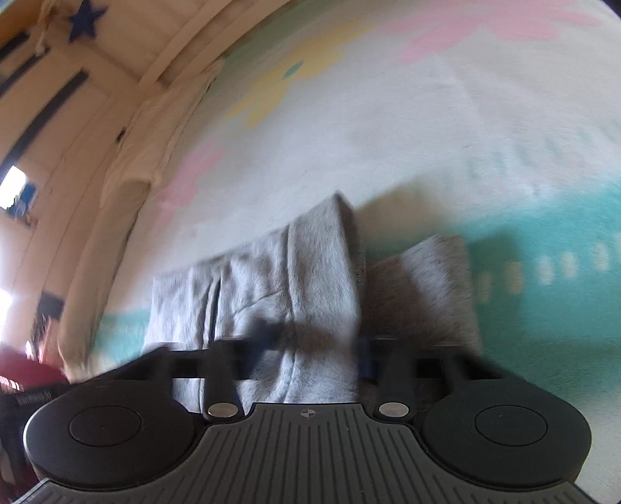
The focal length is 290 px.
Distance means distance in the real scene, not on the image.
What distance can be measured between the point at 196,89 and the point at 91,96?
535 mm

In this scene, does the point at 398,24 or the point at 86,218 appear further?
the point at 86,218

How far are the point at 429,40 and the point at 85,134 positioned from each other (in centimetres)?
126.5

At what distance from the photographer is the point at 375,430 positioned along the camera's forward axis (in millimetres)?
54

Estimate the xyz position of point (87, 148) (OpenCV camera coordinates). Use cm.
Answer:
(-89.1, -49.0, 89.0)

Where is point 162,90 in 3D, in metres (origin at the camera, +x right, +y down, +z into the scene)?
(-0.723, -0.900, 1.165)

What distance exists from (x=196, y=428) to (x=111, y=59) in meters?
1.710

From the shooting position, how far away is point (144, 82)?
43.32 inches

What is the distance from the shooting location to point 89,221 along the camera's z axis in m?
0.871

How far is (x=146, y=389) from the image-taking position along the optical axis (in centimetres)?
6.3

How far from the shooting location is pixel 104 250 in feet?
2.433

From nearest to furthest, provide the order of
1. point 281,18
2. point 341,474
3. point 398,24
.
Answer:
1. point 341,474
2. point 398,24
3. point 281,18

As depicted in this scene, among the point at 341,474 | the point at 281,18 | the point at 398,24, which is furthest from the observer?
the point at 281,18

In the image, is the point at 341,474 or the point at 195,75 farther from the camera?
the point at 195,75

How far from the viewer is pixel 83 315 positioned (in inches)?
25.55

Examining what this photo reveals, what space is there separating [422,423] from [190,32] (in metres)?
1.444

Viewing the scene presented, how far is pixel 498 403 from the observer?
5.5cm

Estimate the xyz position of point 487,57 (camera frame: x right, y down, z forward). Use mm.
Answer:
(205, -237, 219)

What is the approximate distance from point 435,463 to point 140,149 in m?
1.190

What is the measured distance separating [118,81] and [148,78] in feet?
0.531

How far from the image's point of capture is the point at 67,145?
81.8 cm

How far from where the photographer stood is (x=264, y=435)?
0.053m

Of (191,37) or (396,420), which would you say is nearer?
(396,420)
